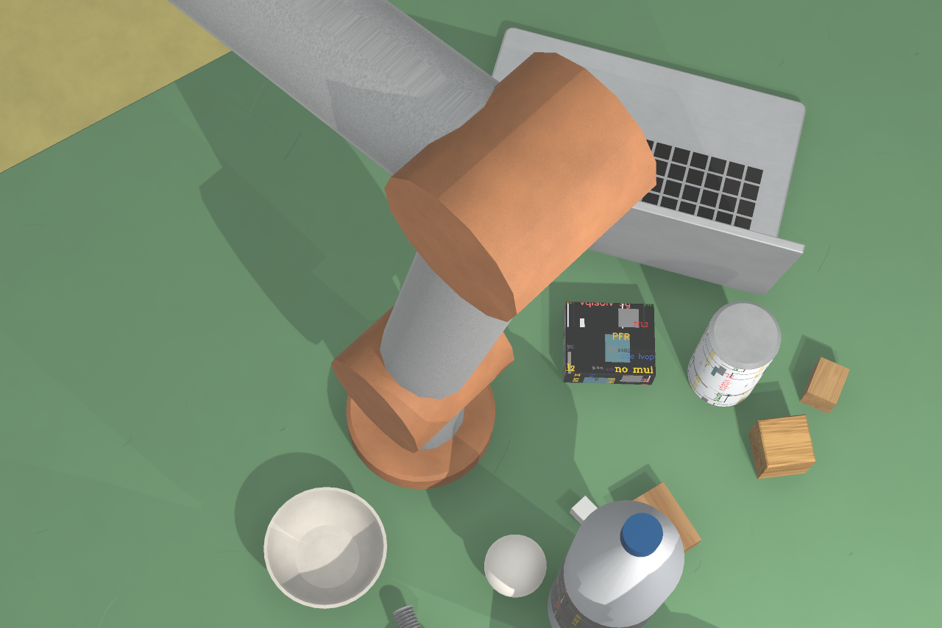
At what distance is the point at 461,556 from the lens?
4.907ft

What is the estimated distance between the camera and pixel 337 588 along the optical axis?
1473mm

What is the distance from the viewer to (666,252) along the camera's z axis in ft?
5.022

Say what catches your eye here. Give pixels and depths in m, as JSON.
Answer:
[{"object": "bottle", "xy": [617, 568], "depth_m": 1.224}, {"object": "cube", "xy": [583, 509], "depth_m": 1.497}]

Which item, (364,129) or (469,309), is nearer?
(364,129)

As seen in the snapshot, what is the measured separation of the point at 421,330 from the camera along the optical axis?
1.150 metres

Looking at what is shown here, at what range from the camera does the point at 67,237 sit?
1.590 m

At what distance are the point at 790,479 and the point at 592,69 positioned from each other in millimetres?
467

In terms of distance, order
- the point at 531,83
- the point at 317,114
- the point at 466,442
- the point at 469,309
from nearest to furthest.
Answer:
the point at 531,83 → the point at 317,114 → the point at 469,309 → the point at 466,442

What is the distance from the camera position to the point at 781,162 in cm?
163.8

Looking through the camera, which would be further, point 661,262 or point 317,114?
point 661,262

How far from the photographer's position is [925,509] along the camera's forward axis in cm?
153.0

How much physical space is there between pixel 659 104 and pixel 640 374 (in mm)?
301

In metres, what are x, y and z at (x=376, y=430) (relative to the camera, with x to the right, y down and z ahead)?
(-0.088, 0.108, 1.498)

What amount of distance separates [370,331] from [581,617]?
0.972 ft

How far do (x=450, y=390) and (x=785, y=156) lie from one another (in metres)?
0.520

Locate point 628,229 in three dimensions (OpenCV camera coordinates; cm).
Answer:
(14.5, -7.8, 148.5)

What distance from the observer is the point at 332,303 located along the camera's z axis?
1.578 meters
